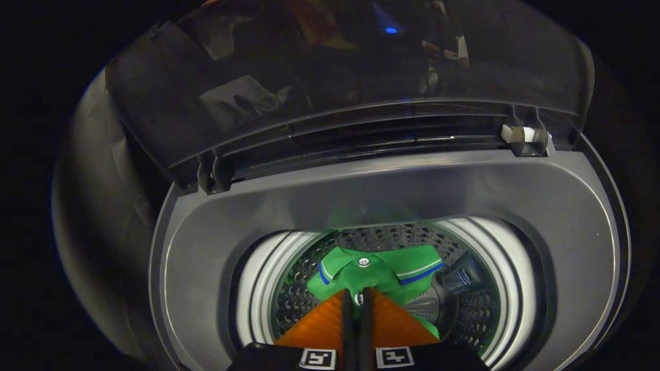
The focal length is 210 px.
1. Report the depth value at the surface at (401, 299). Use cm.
11.8 centimeters
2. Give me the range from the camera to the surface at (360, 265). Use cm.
14.2 centimeters
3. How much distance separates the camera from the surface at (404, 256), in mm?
141 millimeters
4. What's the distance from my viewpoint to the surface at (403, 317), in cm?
8.4 centimeters
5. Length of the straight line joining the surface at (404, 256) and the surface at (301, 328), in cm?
9.8 centimeters
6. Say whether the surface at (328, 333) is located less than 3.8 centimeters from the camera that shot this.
no
